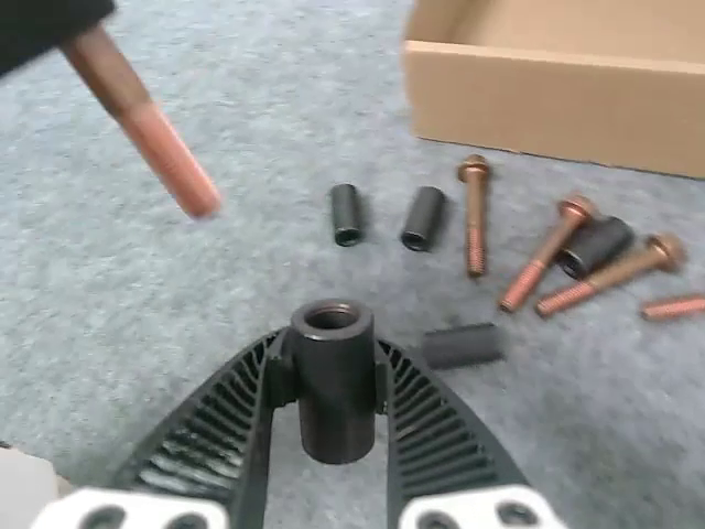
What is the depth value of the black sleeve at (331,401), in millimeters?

121

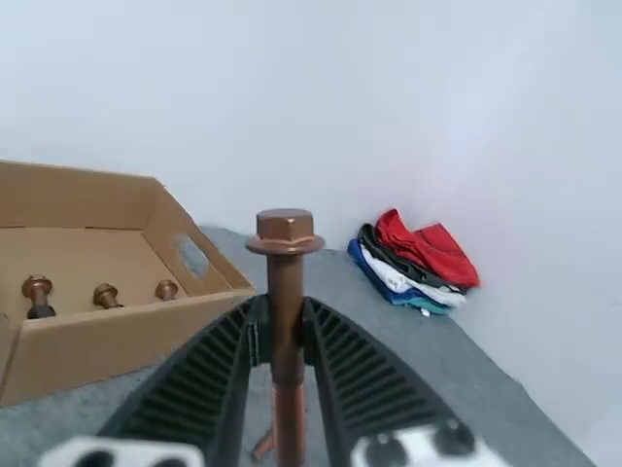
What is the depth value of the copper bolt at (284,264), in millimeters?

120

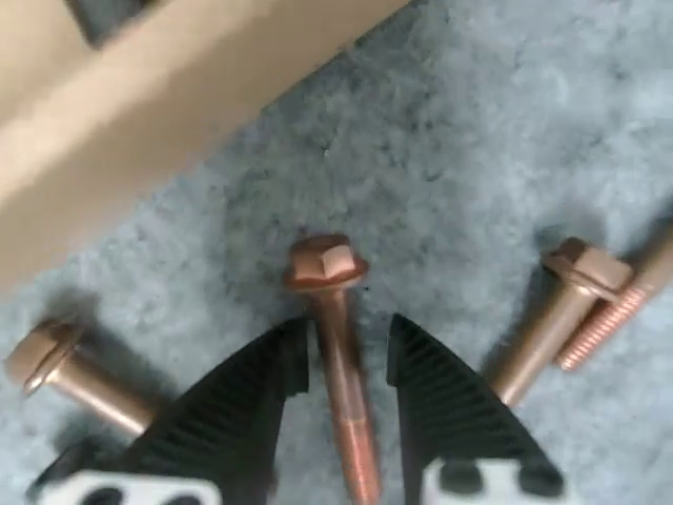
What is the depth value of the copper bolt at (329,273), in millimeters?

107

